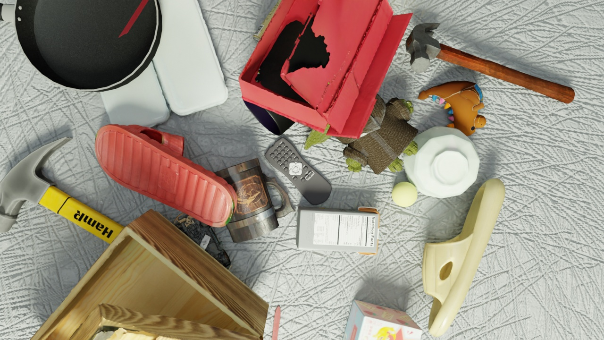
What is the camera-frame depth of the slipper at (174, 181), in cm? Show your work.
Opposite edges: (96, 136), (236, 199)
Real size parallel to the image plane ≈ 22.5 cm
Size in the image = √((236 - 96)² + (199 - 136)²) = 154 px
Focal length ≈ 430 px
Depth = focal length × real size / size in the image = 430 × 22.5 / 154 = 62.8 cm
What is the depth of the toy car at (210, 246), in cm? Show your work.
Opposite edges: (175, 218), (230, 264)
Real size parallel to the image plane ≈ 11.0 cm
Size in the image = √((230 - 175)² + (264 - 218)²) = 72 px
Depth = focal length × real size / size in the image = 430 × 11.0 / 72 = 65.7 cm
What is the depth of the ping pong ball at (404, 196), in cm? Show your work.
Opposite edges: (391, 194), (417, 194)
Real size parallel to the image plane ≈ 4.2 cm
Size in the image = 417 - 391 = 26 px
Depth = focal length × real size / size in the image = 430 × 4.2 / 26 = 69.5 cm
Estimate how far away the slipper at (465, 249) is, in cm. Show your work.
Opposite edges: (492, 178), (430, 334)
Real size parallel to the image plane ≈ 26.2 cm
Size in the image = √((492 - 430)² + (334 - 178)²) = 168 px
Depth = focal length × real size / size in the image = 430 × 26.2 / 168 = 67.1 cm
